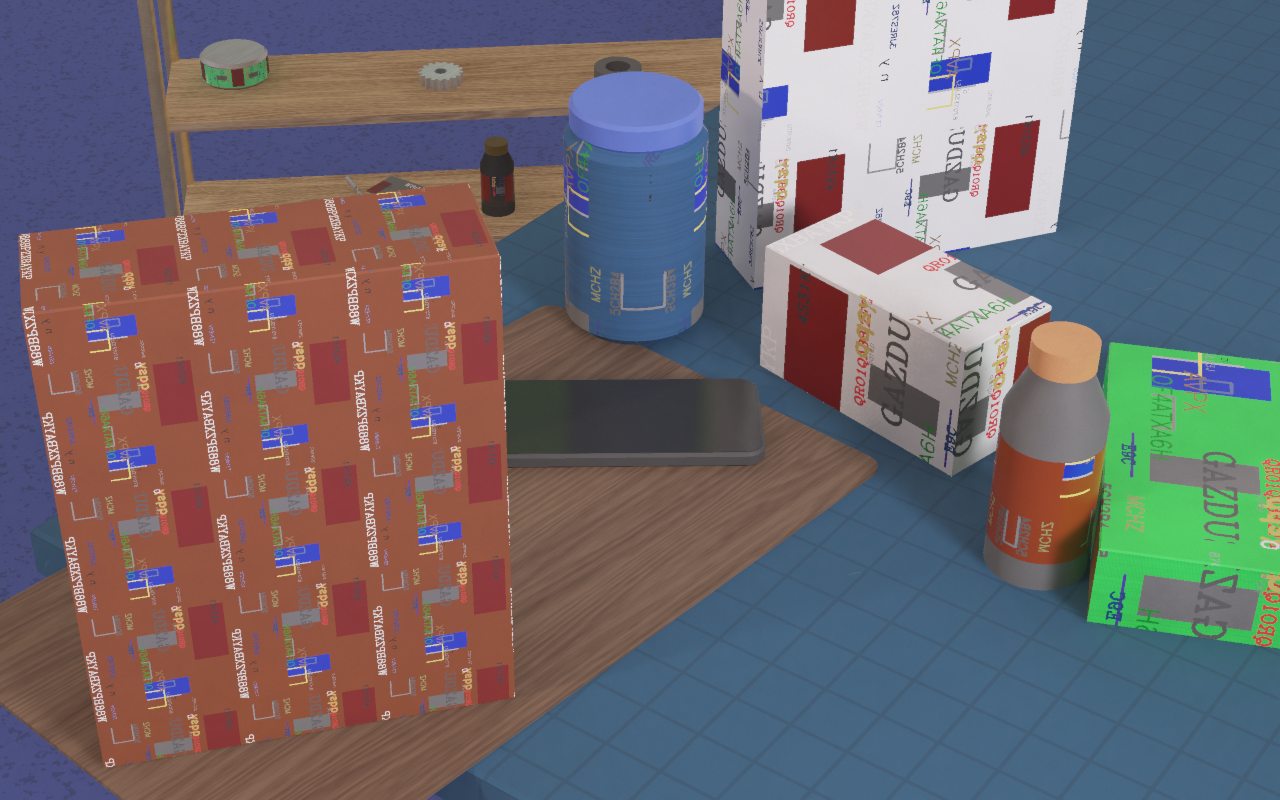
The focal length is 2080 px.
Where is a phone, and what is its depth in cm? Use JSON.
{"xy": [633, 423], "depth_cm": 103.4}
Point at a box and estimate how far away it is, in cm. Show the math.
Pixel: (277, 464)
Edges: (56, 501), (506, 449)
Size in the image = sqrt((506 - 56)**2 + (501 - 449)**2) = 453 px
Actual size ~ 16.9 cm
Distance from the camera = focal length * actual size / size in the image = 2080 * 16.9 / 453 = 77.6 cm
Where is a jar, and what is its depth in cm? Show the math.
Pixel: (635, 207)
Edges: (636, 72), (636, 344)
Size in the image = 344 - 72 = 272 px
Actual size ~ 14.2 cm
Distance from the camera = focal length * actual size / size in the image = 2080 * 14.2 / 272 = 108.6 cm
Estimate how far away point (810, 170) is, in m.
1.13
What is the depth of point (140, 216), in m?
3.09
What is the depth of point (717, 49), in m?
2.72
